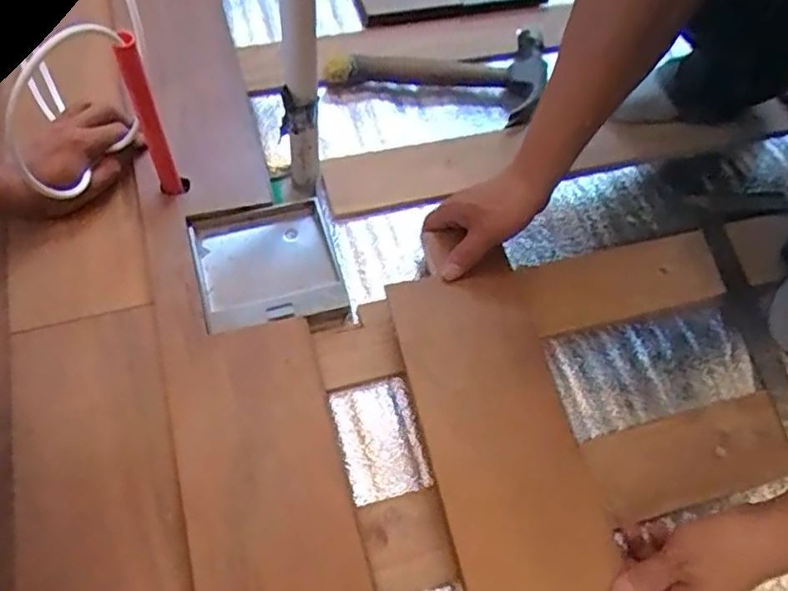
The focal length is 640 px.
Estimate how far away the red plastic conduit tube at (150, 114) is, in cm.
60.2
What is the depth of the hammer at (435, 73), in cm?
84.8
